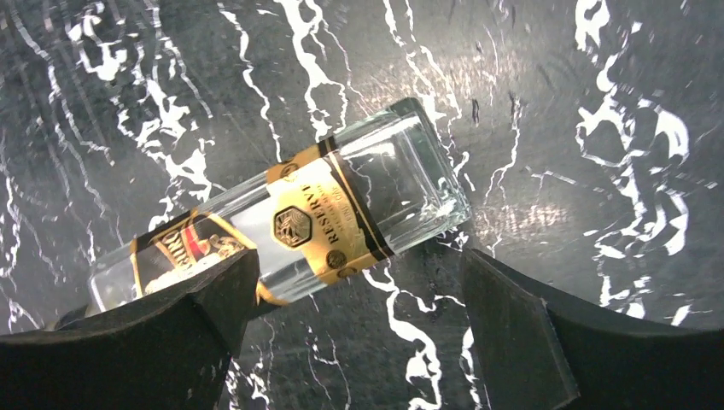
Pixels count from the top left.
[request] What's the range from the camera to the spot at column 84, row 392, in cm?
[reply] 5.8 cm
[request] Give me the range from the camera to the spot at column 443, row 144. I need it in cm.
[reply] 21.3 cm
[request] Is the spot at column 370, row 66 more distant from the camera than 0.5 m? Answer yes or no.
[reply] no
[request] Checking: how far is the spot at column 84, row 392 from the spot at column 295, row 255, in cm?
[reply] 11.3 cm
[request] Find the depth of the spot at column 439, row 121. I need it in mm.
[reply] 211 mm
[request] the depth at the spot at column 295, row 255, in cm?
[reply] 17.0 cm
